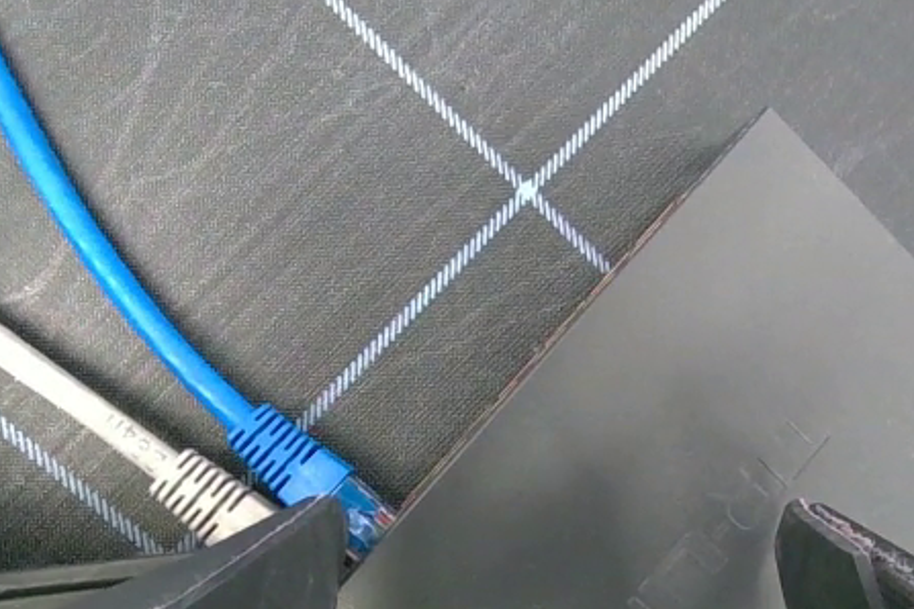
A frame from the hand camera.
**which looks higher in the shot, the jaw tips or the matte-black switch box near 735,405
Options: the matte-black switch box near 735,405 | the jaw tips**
the matte-black switch box near 735,405

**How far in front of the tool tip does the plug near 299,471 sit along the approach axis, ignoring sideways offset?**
0.8cm

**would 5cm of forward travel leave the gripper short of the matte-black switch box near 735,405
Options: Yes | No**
No

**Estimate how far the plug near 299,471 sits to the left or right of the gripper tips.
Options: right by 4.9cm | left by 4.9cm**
left by 4.9cm

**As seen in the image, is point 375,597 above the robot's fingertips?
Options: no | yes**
no

